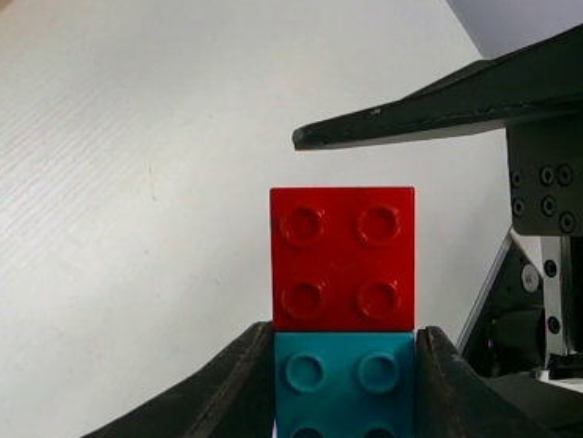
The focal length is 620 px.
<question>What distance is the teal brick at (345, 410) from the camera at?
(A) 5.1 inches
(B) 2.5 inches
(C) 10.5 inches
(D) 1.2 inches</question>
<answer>(A) 5.1 inches</answer>
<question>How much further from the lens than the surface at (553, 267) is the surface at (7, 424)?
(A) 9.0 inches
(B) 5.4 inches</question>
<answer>(B) 5.4 inches</answer>
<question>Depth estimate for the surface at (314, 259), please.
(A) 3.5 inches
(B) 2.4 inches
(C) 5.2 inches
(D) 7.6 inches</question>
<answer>(C) 5.2 inches</answer>
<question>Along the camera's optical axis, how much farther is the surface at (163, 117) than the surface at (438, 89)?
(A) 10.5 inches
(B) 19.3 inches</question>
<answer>(A) 10.5 inches</answer>
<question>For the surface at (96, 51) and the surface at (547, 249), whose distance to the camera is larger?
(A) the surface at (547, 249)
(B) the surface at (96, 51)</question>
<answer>(B) the surface at (96, 51)</answer>
